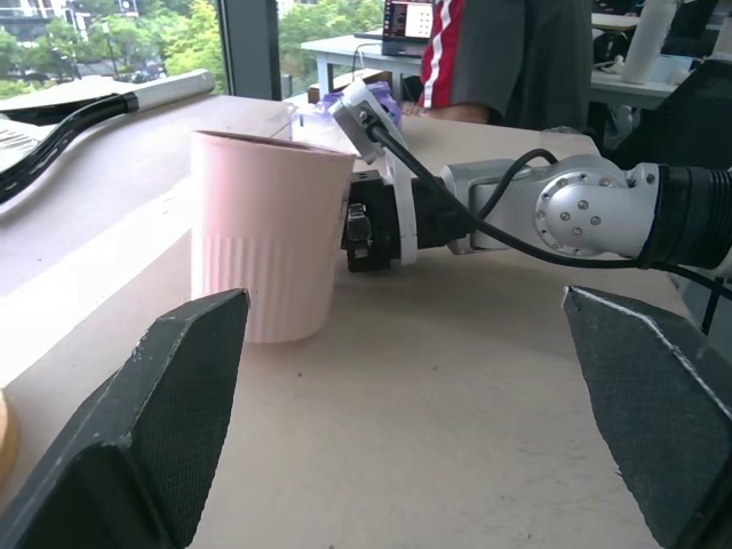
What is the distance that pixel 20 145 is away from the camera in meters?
0.43

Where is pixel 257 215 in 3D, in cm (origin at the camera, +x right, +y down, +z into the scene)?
(-4.9, -2.8, 20.4)

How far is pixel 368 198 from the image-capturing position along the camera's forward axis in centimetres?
27.4

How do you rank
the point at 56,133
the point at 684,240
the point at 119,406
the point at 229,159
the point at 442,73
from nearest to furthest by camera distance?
the point at 119,406 < the point at 229,159 < the point at 684,240 < the point at 56,133 < the point at 442,73

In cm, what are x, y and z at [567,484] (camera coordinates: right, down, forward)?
(8.5, 8.8, 19.0)

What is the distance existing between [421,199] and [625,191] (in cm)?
11.4

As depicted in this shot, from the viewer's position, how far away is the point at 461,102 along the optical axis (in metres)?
0.74

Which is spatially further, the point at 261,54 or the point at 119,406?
the point at 261,54

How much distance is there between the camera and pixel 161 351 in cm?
6.7

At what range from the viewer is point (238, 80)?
1.19m

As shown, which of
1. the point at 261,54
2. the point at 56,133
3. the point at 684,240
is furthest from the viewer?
the point at 261,54

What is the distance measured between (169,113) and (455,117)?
17.53 inches

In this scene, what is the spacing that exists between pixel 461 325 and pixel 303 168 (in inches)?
5.34

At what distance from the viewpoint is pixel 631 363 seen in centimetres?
7.7

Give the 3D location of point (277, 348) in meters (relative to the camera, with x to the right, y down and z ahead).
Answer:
(-0.049, 0.039, 0.247)

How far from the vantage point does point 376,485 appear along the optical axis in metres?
0.19

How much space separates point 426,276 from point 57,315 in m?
0.23

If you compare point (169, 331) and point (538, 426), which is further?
point (538, 426)

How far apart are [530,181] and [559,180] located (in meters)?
0.02

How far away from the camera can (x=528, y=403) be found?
22.6 centimetres

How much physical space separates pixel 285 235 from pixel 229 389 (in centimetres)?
13.1

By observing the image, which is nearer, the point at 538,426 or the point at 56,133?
the point at 538,426

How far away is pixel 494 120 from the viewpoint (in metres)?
0.76
